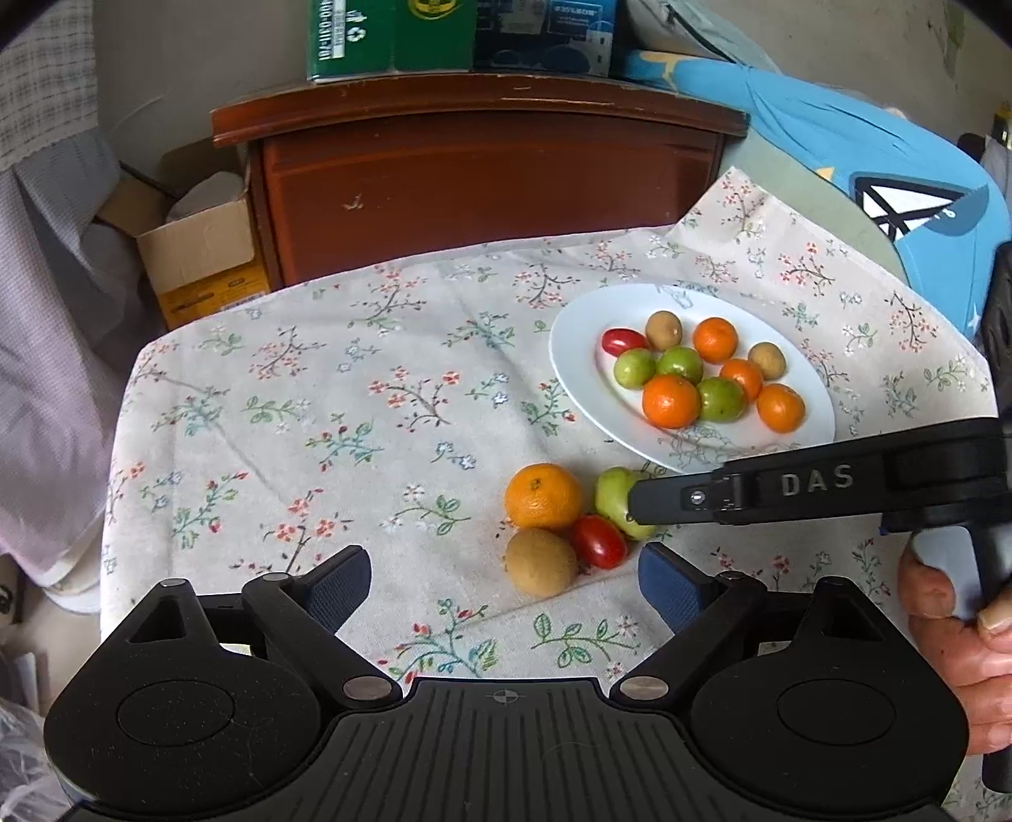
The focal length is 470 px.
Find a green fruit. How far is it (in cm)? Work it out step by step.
Position in the image: (613, 486)
Edge pixels: (617, 466), (627, 535)
Size in pixels = sqrt((627 - 617)^2 + (535 - 466)^2) = 70 px
True size: about 3.2 cm
Distance = focal length * true size / size in pixels = 470 * 3.2 / 70 = 21.5 cm
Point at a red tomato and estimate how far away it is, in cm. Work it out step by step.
Position in the image: (599, 543)
Edge pixels: (575, 522), (621, 563)
Size in pixels = sqrt((621 - 575)^2 + (563 - 522)^2) = 62 px
True size: about 2.7 cm
Distance = focal length * true size / size in pixels = 470 * 2.7 / 62 = 20.5 cm
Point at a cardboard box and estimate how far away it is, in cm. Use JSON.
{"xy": [356, 52], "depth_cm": 22.3}
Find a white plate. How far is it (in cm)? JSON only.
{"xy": [697, 449], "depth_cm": 24.3}
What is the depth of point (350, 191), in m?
0.303
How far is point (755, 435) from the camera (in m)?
0.261
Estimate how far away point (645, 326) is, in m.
0.331
